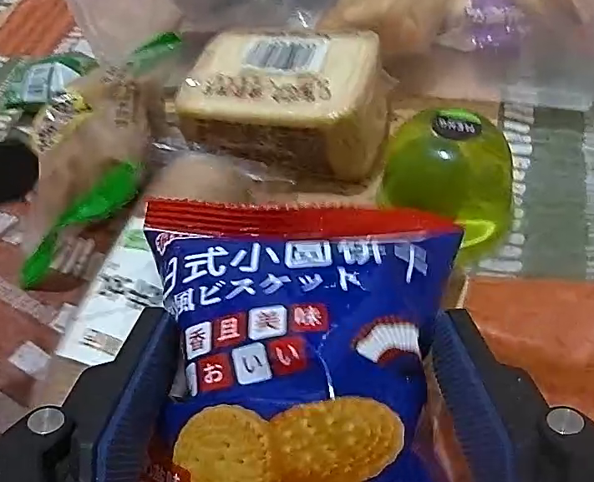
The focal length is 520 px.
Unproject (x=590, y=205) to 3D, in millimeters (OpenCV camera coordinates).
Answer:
(103, -11, 161)

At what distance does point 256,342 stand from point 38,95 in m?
0.229

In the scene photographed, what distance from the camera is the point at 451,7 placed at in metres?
0.171

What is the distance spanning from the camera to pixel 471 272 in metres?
0.157

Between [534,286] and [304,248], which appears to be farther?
[534,286]

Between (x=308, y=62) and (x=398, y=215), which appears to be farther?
(x=308, y=62)

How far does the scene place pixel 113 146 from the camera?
0.177 metres

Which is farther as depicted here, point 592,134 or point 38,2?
point 38,2

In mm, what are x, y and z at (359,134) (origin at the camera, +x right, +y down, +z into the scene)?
(22, -37, 175)

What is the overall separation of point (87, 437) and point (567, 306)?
0.131 meters

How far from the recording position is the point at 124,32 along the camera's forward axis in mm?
228

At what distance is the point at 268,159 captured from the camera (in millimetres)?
188

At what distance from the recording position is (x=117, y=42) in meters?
0.236

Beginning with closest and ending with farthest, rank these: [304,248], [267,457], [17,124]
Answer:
[267,457] → [304,248] → [17,124]

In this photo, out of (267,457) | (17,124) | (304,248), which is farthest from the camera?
(17,124)

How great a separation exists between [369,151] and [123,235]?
0.091 m

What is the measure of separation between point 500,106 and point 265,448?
17.4 centimetres

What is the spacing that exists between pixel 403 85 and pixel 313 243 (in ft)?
0.414

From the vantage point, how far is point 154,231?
126 mm

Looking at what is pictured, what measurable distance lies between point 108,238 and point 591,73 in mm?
203

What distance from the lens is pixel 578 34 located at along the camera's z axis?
0.162 meters

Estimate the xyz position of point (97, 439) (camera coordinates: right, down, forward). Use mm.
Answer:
(-31, 32, 73)

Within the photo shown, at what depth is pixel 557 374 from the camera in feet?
0.419
